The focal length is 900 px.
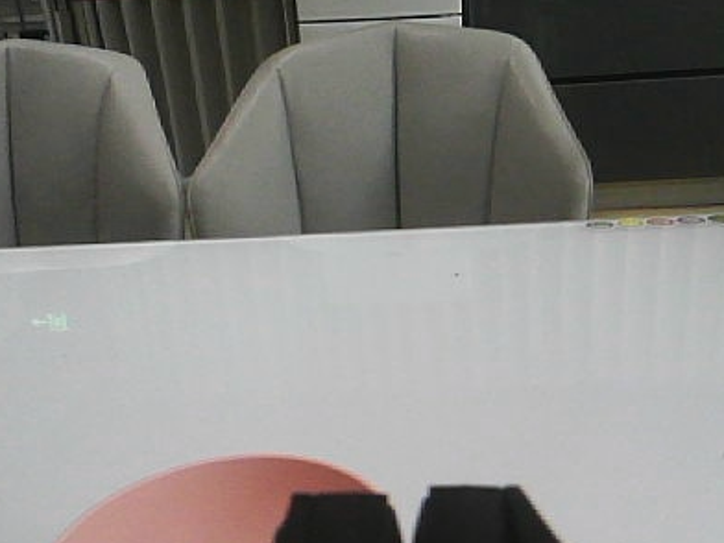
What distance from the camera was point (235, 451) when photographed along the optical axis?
20.60 inches

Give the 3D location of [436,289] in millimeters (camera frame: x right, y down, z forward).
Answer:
(61, 14, 736)

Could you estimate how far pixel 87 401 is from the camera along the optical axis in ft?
1.962

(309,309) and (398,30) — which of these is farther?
(398,30)

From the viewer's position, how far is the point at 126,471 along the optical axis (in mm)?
511

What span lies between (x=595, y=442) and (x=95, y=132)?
83.4cm

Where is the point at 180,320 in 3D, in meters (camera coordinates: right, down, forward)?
(-0.143, 0.039, 0.717)

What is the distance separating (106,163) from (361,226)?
320mm

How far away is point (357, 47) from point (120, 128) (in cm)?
30.8

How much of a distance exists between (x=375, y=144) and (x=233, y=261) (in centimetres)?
37.0

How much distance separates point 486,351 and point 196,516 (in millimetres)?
278

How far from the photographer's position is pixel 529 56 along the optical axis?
1.104 meters

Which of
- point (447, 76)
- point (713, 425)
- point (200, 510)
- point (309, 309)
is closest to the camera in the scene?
point (200, 510)

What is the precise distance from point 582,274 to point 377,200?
17.89 inches

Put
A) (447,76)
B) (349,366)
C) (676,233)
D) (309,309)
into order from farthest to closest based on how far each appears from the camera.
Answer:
(447,76), (676,233), (309,309), (349,366)

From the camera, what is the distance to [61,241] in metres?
1.180

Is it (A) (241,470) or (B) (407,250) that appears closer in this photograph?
(A) (241,470)

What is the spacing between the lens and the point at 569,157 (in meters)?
1.012

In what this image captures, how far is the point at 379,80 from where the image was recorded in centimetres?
115.1

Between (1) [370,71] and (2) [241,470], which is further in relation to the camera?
(1) [370,71]

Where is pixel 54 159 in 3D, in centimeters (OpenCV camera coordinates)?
(-38.6, -14.0, 117.0)

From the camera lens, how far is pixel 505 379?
0.578m

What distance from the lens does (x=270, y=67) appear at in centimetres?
115.1
